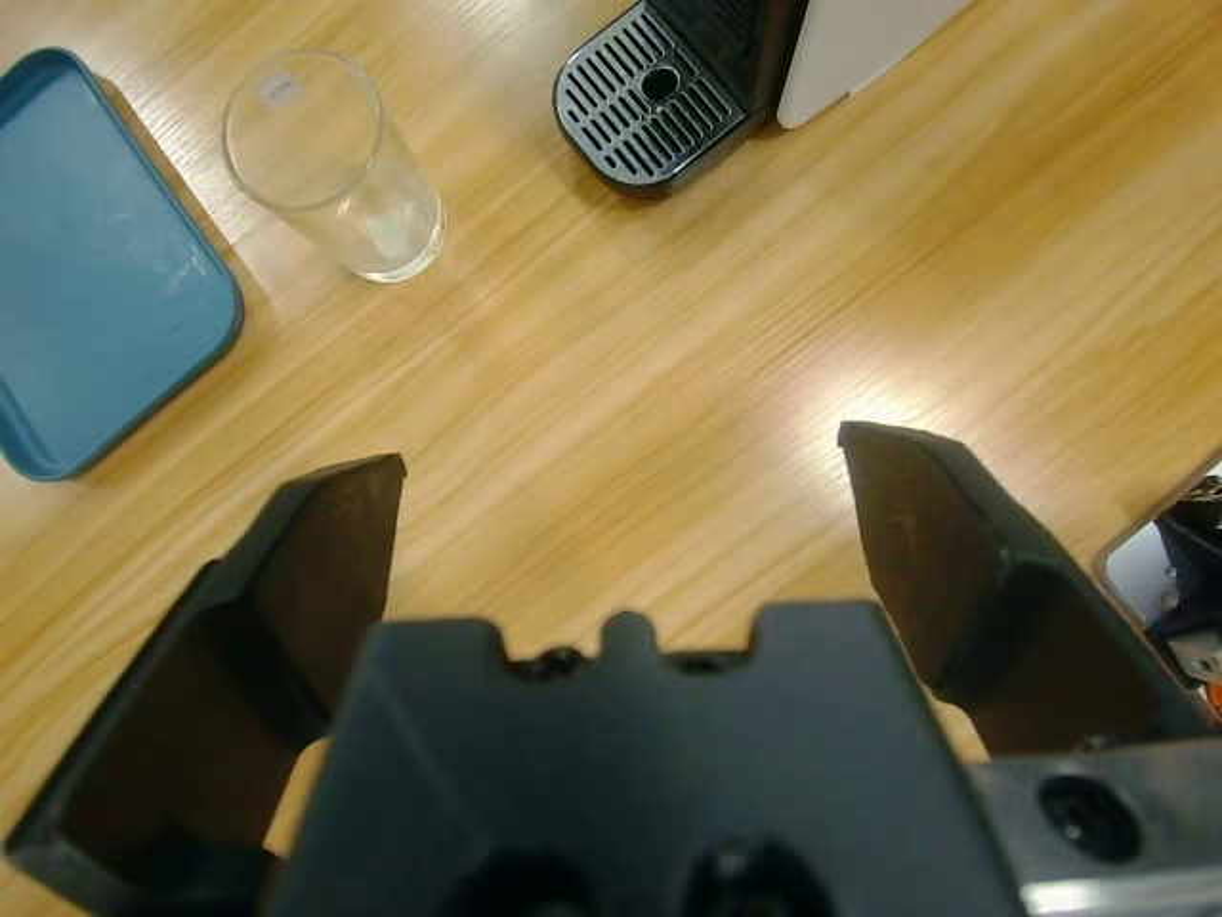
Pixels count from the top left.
Am I right that the grate at (x=642, y=109) is wider than 3 cm? (Y/N)
Answer: Y.
What distance is the blue tray from the camera at?
Answer: About 32.2 cm.
Give me the range from the camera to the white coffee machine.
Answer: About 28.4 cm.
Compute the depth of the grate at (x=642, y=109) in camera coordinates.
Answer: About 28.4 cm.
